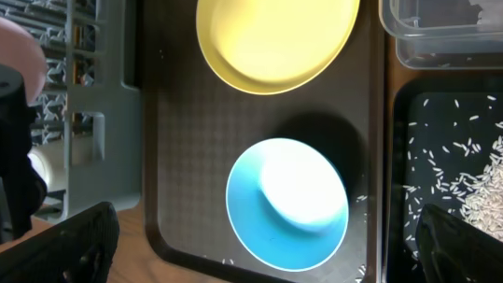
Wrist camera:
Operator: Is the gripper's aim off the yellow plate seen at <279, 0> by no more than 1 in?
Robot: no
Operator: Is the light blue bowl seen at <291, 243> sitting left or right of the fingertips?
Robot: right
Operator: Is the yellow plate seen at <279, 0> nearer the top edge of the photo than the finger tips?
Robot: yes
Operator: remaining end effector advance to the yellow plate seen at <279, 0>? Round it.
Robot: ~11 in
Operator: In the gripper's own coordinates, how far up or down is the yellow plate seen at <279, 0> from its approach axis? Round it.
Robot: up: 2 in
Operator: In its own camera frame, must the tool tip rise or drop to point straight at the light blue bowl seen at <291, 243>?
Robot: down
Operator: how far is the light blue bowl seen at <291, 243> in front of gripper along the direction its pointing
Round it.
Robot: ~6 in
